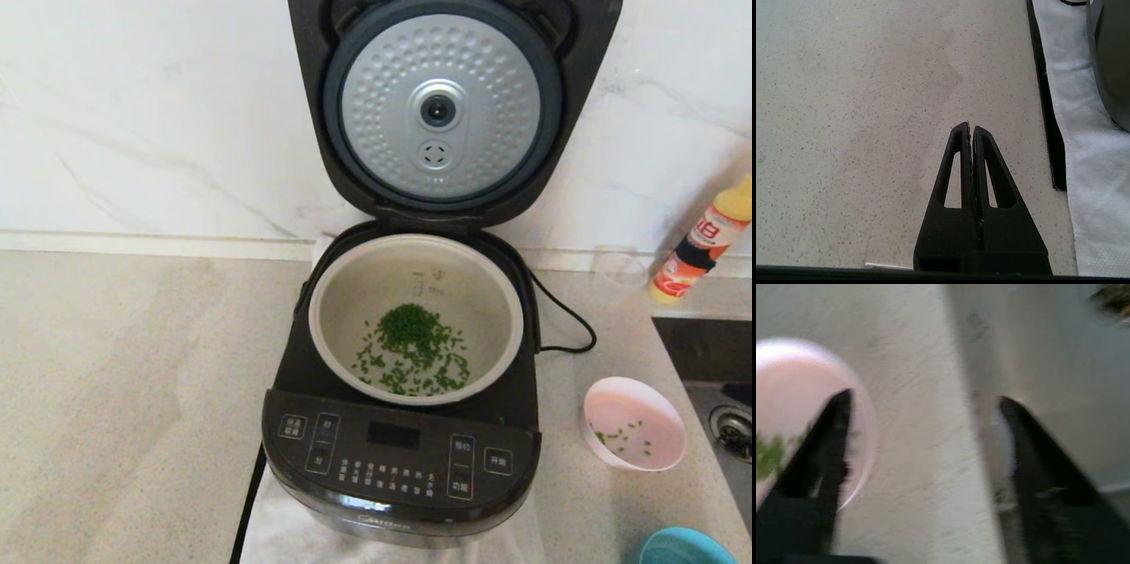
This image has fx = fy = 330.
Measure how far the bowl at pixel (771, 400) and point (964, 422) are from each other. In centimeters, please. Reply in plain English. Straight-line distance, the bowl at pixel (771, 400) to point (964, 422): 15.1cm.
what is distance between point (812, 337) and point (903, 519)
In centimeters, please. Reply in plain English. The segment joining point (812, 337) and point (903, 519) has a length of 16.3cm.
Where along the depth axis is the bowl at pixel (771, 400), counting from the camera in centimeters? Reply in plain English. The bowl at pixel (771, 400) appears at a camera distance of 23.5cm.
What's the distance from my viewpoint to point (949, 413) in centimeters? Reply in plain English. From the viewpoint of this photo, point (949, 413) is 26.4cm away.
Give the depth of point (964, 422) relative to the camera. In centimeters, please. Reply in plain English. Looking through the camera, point (964, 422) is about 26.5cm away.
